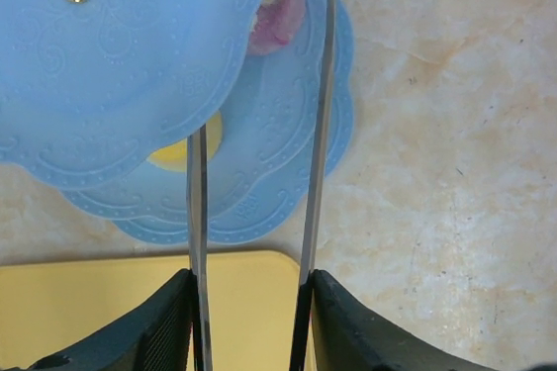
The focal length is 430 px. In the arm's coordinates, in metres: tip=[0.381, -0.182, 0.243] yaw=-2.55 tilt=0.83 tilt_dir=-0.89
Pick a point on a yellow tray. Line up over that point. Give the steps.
Yellow tray: pixel (46, 302)
Going straight down, the gripper lands at: (276, 236)
Gap right in the image: about -0.214 m
Gap up in the image: about -0.064 m
Image right, in the arm's axes = (cos(yaw), sin(yaw)) = (cos(-2.55), sin(-2.55)) = (-0.830, -0.558)
Image up, in the arm's axes = (-sin(yaw), cos(yaw)) = (0.558, -0.830)
Move = gap right * image right + gap up * image up = -0.214 * (-0.830, -0.558) + (-0.064) * (0.558, -0.830) = (0.142, 0.173) m
Target = tip + move = (0.381, -0.182) + (0.142, 0.173) = (0.523, -0.009) m
Length of the move = sqrt(0.142^2 + 0.173^2) = 0.224 m
Lined up before the move (within 0.02 m)? 0.224 >= 0.02, so no
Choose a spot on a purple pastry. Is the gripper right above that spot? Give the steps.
Purple pastry: pixel (278, 18)
Going straight down, the gripper lands at: (276, 236)
Gap right in the image: about 0.005 m
Gap up in the image: about 0.126 m
Image right, in the arm's axes = (cos(yaw), sin(yaw)) = (cos(-2.55), sin(-2.55)) = (-0.830, -0.558)
Image up, in the arm's axes = (-sin(yaw), cos(yaw)) = (0.558, -0.830)
Move = gap right * image right + gap up * image up = 0.005 * (-0.830, -0.558) + 0.126 * (0.558, -0.830) = (0.066, -0.107) m
Target = tip + move = (0.381, -0.182) + (0.066, -0.107) = (0.447, -0.289) m
Length of the move = sqrt(0.066^2 + (-0.107)^2) = 0.126 m
Lined up (within 0.02 m)? 0.126 >= 0.02, so no
